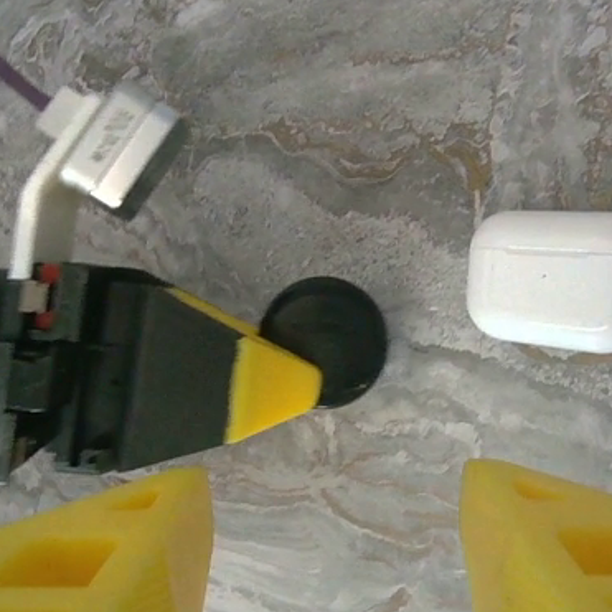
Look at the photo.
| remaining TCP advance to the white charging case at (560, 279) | 11.0 centimeters |
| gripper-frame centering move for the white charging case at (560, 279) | right 7.1 centimeters / down 2.5 centimeters |
